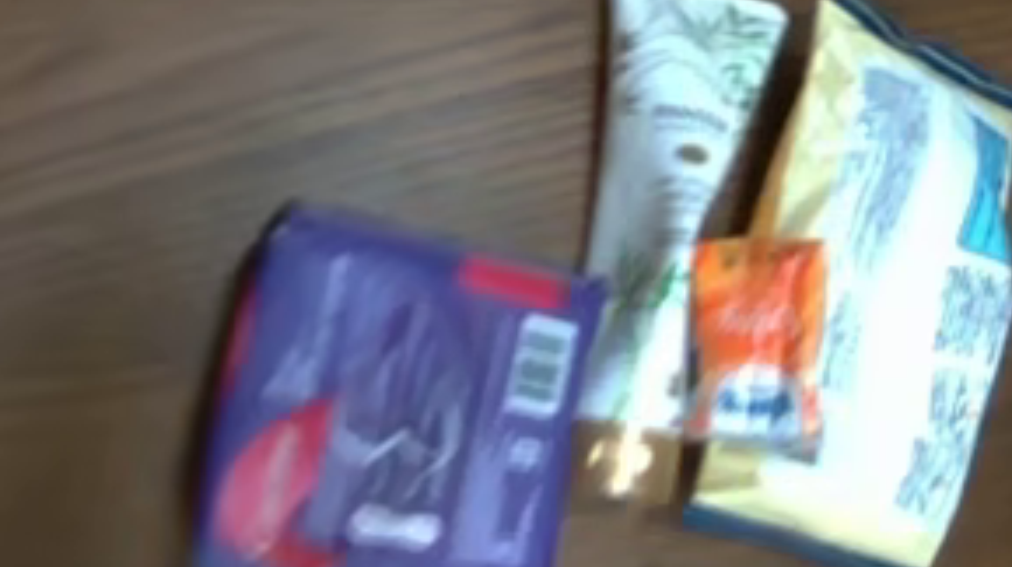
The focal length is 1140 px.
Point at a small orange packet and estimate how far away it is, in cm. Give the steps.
Location: (761, 278)
Edge pixels: (753, 445), (762, 238)
Size in pixels = √((762 - 753)² + (445 - 238)²) = 207 px
True size ≈ 7.6 cm
Depth = focal length · true size / size in pixels = 1140 · 7.6 / 207 = 41.9 cm
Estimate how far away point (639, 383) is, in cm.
40.8
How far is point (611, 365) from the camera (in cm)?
41.2
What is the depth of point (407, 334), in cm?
38.2
